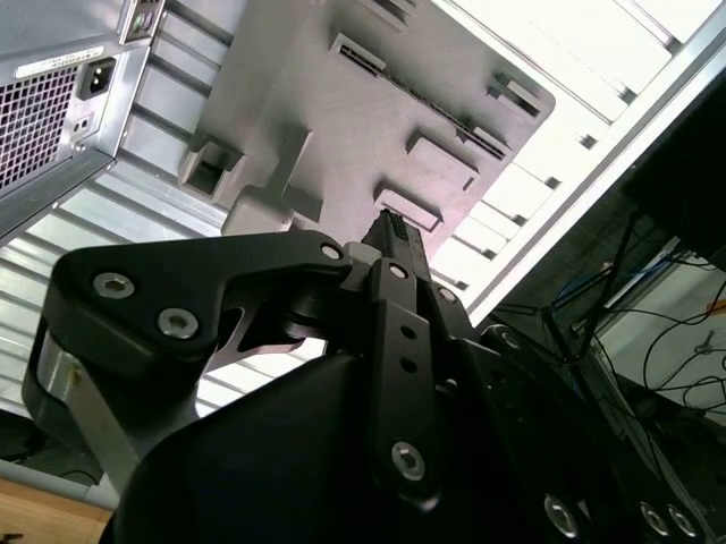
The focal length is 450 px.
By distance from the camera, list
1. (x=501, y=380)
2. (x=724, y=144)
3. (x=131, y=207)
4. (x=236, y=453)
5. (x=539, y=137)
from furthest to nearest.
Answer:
(x=724, y=144)
(x=131, y=207)
(x=539, y=137)
(x=501, y=380)
(x=236, y=453)

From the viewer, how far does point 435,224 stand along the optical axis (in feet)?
1.199

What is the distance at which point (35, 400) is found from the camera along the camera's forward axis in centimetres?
8.2

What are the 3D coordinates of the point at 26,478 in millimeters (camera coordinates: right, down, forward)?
(-619, 388, 821)

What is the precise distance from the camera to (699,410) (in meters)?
1.522

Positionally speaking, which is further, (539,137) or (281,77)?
(539,137)

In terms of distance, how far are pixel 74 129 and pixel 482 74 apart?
0.918ft

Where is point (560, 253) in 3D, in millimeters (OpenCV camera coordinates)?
(598, -48, 1342)

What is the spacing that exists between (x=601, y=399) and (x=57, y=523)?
117.2cm

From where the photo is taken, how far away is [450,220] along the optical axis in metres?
0.374

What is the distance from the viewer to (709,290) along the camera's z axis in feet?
4.071

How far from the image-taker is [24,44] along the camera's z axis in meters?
0.179

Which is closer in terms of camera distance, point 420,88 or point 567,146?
point 420,88

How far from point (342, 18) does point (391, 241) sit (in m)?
0.221

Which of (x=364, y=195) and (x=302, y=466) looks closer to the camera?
(x=302, y=466)

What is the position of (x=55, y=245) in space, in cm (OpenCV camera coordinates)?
(-27.5, -2.1, 39.9)

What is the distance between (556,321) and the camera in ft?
4.693

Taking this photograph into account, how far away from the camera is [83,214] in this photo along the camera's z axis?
38.3cm

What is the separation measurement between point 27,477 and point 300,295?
100.8cm

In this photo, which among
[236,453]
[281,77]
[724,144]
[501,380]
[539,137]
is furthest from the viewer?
[724,144]

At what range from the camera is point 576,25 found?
0.990 ft

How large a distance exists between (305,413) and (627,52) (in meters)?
0.354
